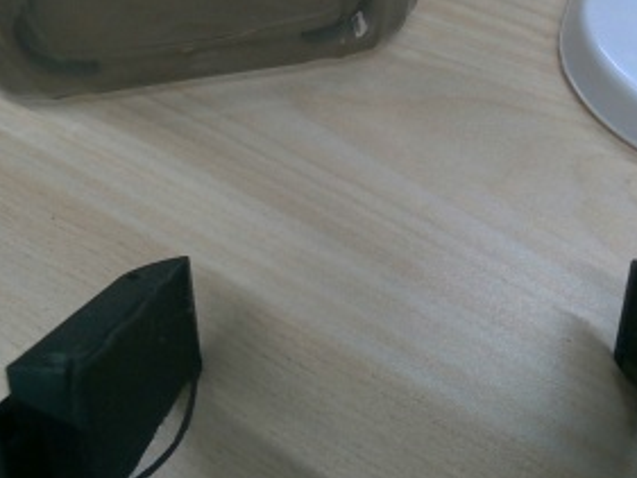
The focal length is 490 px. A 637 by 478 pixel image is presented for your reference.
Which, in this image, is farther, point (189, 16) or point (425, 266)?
point (189, 16)

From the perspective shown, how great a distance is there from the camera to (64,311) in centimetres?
11.2

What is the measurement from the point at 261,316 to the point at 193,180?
0.04 m

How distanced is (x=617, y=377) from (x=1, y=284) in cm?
13.4

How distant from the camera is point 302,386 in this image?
0.324ft

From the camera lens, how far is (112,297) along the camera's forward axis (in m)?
0.07

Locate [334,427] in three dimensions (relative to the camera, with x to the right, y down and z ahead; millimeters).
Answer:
(3, 36, 94)

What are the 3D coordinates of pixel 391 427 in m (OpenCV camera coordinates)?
(0.014, 0.036, 0.093)

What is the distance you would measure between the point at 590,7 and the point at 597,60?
19 millimetres

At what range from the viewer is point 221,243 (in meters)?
0.12

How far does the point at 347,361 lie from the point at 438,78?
3.29 inches

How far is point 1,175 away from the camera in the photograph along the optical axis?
131mm

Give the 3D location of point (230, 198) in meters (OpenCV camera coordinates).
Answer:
(-0.021, -0.010, 0.122)

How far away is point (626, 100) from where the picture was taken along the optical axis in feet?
0.38

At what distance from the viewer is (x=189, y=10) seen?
13.2cm

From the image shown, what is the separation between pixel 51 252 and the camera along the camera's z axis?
119 millimetres

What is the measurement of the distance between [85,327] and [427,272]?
0.225 feet

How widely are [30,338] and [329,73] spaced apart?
0.10 m

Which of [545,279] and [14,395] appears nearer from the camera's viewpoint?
[14,395]

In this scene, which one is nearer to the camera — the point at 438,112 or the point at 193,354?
the point at 193,354

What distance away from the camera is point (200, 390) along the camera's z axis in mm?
100

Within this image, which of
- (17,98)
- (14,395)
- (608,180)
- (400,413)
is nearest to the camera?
(14,395)

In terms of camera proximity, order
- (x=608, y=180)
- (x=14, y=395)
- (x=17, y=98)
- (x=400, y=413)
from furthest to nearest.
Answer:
(x=17, y=98) > (x=608, y=180) > (x=400, y=413) > (x=14, y=395)
